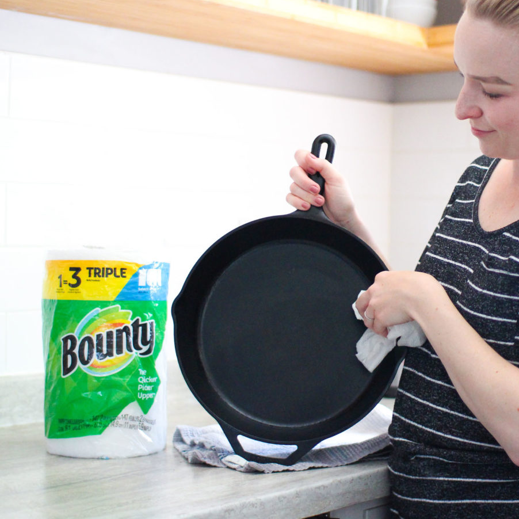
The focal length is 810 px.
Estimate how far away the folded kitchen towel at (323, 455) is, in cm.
108.6
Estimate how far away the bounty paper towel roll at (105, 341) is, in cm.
109.4
